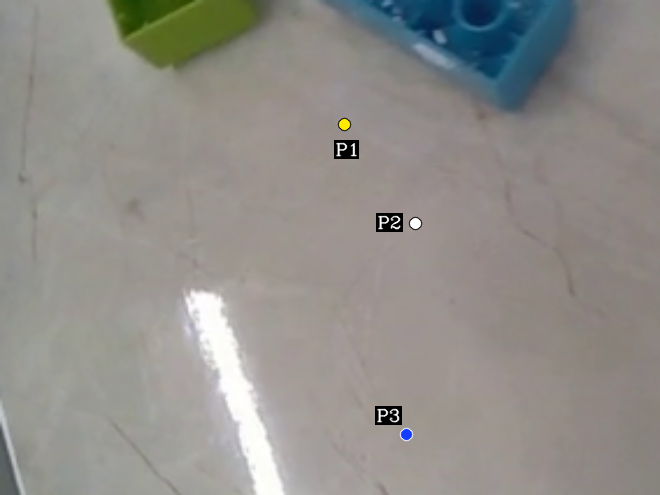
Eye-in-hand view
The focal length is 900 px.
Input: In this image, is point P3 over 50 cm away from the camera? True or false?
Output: False.
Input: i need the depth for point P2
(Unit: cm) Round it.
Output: Roughly 23 cm.
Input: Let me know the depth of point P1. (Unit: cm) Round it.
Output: Roughly 24 cm.
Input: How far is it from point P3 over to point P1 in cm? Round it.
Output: Roughly 8 cm.
